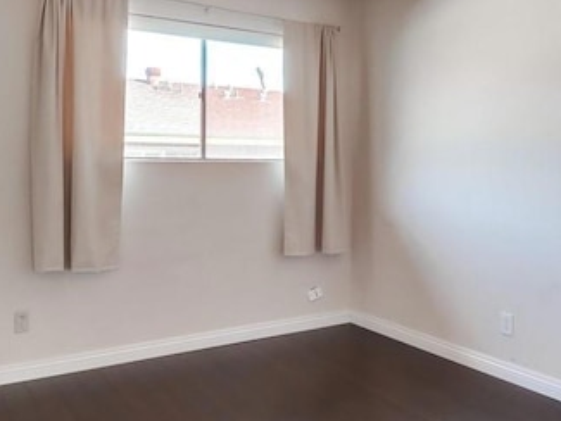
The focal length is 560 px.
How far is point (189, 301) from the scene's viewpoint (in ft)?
12.2

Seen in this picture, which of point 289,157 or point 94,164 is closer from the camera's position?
point 94,164

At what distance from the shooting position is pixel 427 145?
3.72m

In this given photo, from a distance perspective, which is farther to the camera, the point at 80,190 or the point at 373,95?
the point at 373,95

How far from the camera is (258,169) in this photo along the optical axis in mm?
3940

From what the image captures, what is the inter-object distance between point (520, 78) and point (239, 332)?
94.6 inches

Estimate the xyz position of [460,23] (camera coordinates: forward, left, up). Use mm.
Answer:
(3433, -1131, 1181)

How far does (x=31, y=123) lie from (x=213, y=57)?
4.09 ft

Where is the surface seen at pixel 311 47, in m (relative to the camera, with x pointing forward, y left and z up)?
(4.00, -0.23, 1.19)

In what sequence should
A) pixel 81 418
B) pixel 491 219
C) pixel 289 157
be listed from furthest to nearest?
1. pixel 289 157
2. pixel 491 219
3. pixel 81 418

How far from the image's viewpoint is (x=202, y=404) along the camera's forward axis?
2.94 meters

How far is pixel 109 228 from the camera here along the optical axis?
3.31 meters

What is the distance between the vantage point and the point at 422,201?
378cm

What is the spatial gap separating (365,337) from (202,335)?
1153 millimetres

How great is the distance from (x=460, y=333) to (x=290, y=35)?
229cm

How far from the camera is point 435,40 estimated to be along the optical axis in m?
3.60

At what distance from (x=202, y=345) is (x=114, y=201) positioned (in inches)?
44.7

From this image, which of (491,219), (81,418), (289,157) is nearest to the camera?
(81,418)

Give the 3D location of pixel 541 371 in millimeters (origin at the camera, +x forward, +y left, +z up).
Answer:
(3111, -1408, -860)

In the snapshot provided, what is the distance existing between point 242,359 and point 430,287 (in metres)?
1.30

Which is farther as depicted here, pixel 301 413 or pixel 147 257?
pixel 147 257

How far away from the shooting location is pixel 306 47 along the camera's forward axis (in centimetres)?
398

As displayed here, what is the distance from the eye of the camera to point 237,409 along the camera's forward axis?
2.88 meters
